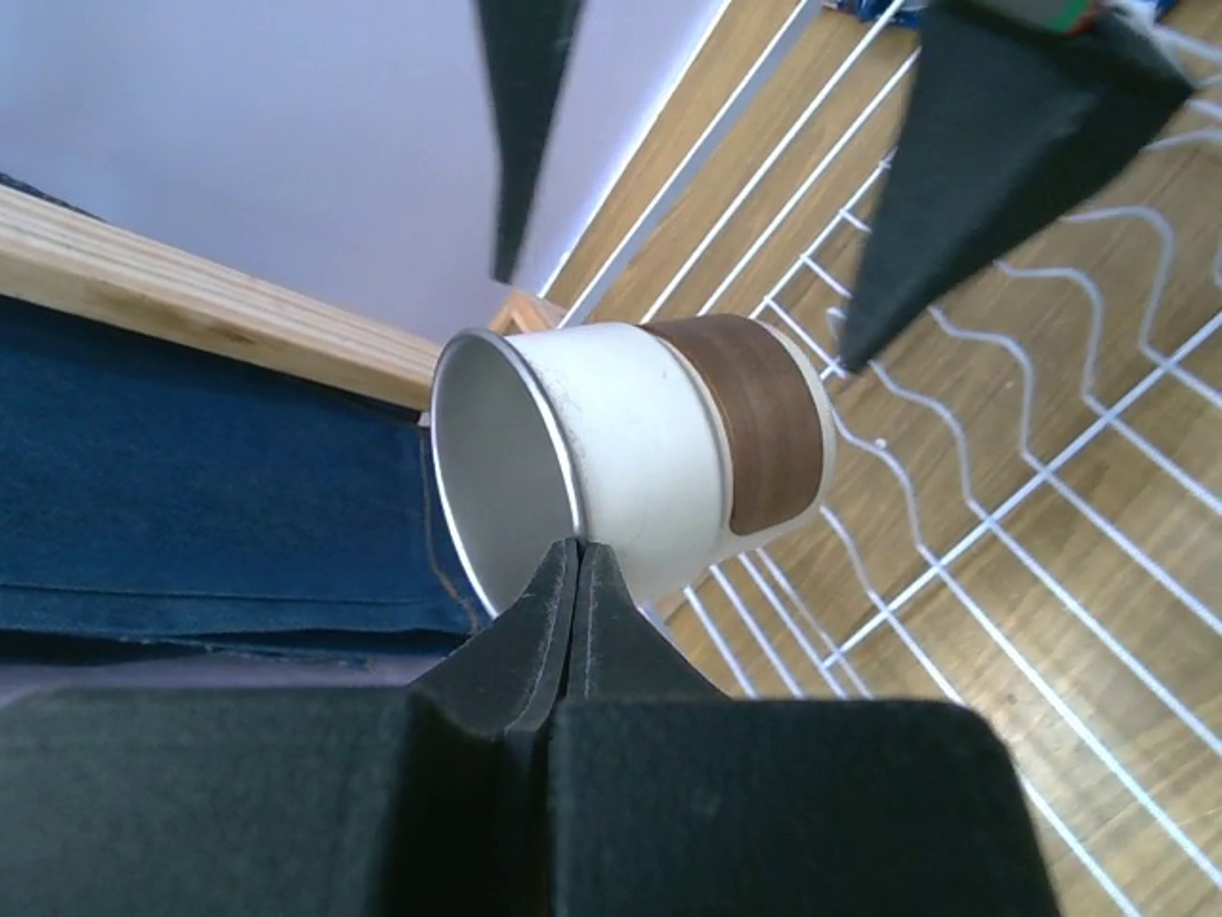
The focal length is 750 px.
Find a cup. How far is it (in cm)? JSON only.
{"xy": [673, 444], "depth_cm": 15.7}
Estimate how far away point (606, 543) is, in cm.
14.7
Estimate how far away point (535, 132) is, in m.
0.140
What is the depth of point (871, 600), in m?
0.369
